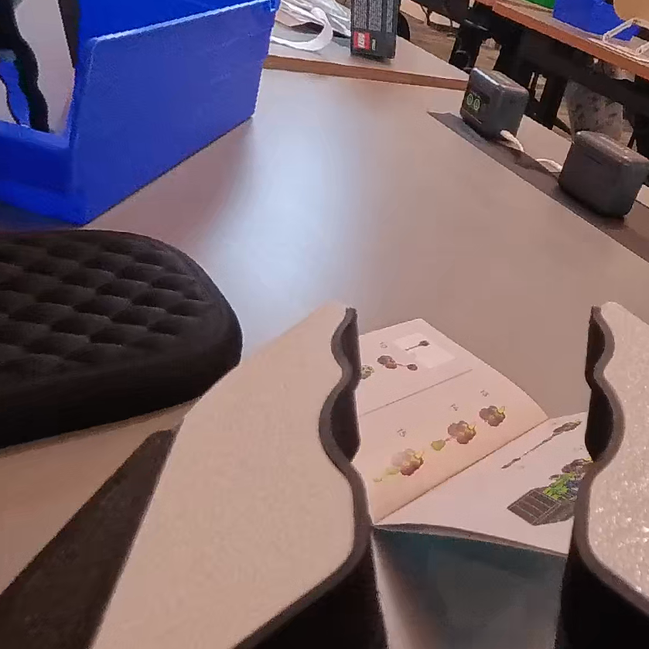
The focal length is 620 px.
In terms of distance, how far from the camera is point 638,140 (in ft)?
6.543

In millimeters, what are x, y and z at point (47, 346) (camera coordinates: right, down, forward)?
(-100, 9, 274)

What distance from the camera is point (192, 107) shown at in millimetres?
464

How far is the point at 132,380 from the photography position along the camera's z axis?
27.0 centimetres

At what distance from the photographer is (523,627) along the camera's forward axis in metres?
0.207

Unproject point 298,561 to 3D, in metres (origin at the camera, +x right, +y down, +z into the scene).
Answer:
(-0.002, 0.027, 0.074)

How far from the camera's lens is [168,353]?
28.0 centimetres

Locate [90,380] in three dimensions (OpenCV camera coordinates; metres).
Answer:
(-0.083, 0.022, 0.263)

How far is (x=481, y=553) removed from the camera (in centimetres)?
23.2

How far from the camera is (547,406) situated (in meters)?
0.314

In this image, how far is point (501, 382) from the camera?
1.040ft

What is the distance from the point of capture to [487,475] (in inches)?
9.44
